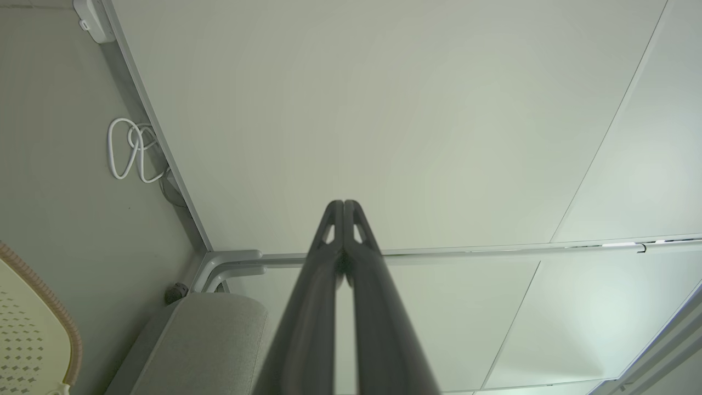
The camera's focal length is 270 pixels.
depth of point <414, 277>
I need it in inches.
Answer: About 39.0 in from the camera.
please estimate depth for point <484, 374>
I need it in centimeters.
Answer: Point <484, 374> sits about 141.4 cm away.
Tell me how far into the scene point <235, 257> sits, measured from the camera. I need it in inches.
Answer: The depth is 36.2 in.
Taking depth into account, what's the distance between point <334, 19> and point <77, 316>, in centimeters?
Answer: ~79.4 cm
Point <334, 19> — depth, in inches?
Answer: Approximately 21.8 in.
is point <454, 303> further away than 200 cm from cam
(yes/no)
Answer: No.
